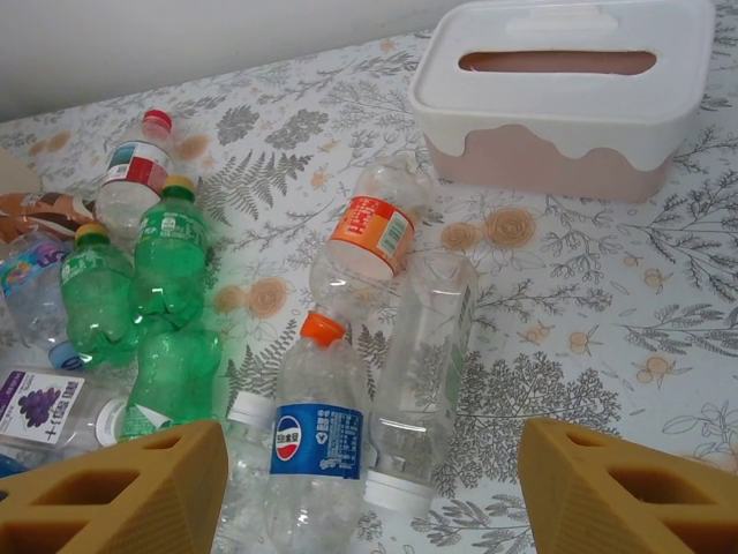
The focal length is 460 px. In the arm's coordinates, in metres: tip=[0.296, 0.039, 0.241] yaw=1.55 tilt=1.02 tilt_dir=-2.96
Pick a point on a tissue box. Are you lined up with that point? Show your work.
Tissue box: at (570, 98)
Spot straight below the gripper: (484, 508)
Offset right in the image ≈ 0.094 m
Offset up in the image ≈ 0.233 m
Image right, in the arm's axes = (cos(yaw), sin(yaw)) = (cos(1.55), sin(1.55)) = (0.021, 1.000)
Image up, in the arm's axes = (-sin(yaw), cos(yaw)) = (-1.000, 0.021)
Move = offset right * image right + offset up * image up = 0.094 * (0.021, 1.000) + 0.233 * (-1.000, 0.021) = (-0.231, 0.099) m
New position = tip + move = (0.296, 0.039) + (-0.231, 0.099) = (0.065, 0.138) m
Length of the move = sqrt((-0.231)^2 + 0.099^2) = 0.251 m
Lined up (within 0.02 m)? 0.251 >= 0.02, so no
